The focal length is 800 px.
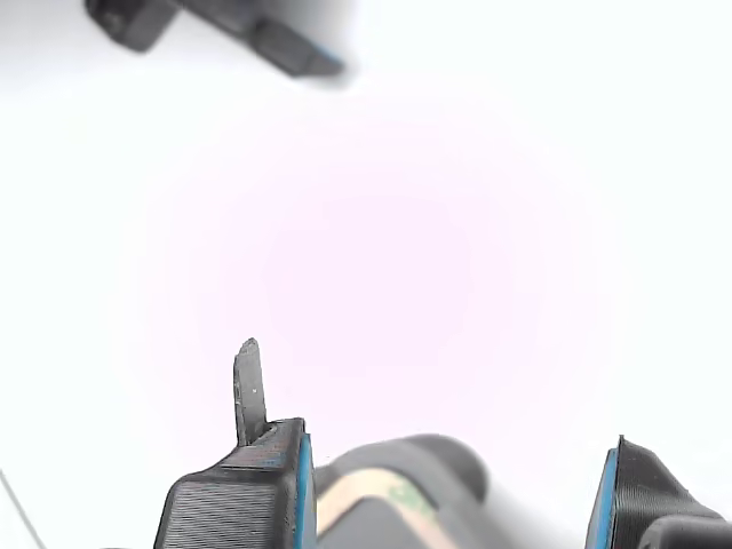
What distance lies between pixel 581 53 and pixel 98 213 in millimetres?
271

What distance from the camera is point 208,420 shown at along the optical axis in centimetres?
37.6

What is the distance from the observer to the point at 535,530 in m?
0.309

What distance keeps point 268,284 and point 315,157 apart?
6.3 cm

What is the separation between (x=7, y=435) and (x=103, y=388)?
0.098 meters

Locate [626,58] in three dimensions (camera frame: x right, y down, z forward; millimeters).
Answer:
(106, -100, 309)

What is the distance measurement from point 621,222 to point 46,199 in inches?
12.89

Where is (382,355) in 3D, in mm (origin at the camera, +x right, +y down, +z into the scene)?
(1, 27, 342)

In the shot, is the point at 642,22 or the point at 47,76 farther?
the point at 47,76

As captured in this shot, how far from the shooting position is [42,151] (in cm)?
44.1

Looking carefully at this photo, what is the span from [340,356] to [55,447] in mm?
196

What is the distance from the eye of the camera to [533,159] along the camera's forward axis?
323 millimetres

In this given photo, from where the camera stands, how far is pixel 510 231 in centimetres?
32.5

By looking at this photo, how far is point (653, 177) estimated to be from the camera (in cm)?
30.3

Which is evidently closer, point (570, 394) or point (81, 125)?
point (570, 394)

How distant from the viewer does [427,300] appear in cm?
33.7

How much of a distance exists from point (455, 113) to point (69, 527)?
316 mm

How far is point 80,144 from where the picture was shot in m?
0.428

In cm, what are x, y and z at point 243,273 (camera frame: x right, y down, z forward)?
(-6.5, -0.9, 37.4)

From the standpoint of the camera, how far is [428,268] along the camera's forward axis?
0.338 metres
